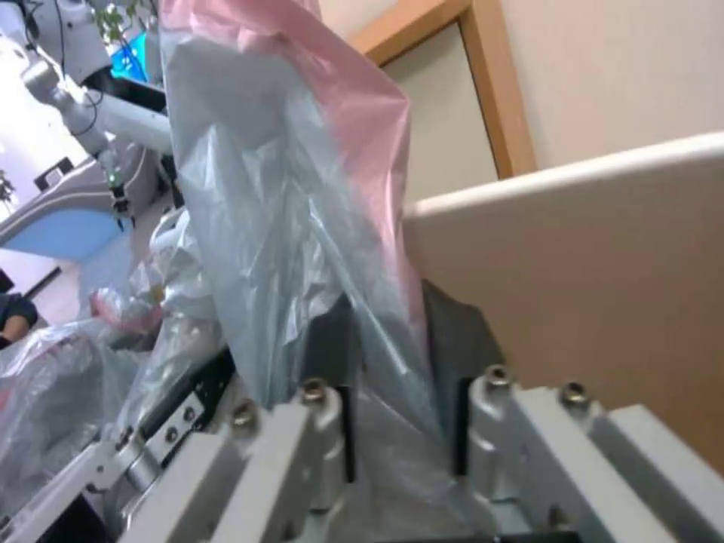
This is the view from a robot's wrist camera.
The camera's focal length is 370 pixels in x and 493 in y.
Input: Is pixel [11, 486] nearer the camera than pixel [70, 32] is?
Output: Yes
Input: Is pixel [421, 170] nearer the camera than pixel [632, 25] is?
Output: Yes
Input: Is pixel [100, 321] nearer the camera than pixel [468, 105] is?
Output: No
Input: Pixel [54, 87] — depth? A rough figure will do.
Output: Approx. 133 cm
Input: What's the straight distance from pixel [632, 25] over to pixel [70, 32]? A rough figure will do.
Output: Approx. 191 cm
Input: Give an estimate of the distance between pixel [421, 170] and pixel [468, 105]. A rough figure will do.
Output: Approx. 7 cm
Input: From pixel [11, 486], how far is pixel [100, 321]? A rough figure will do.
Output: Approx. 24 cm
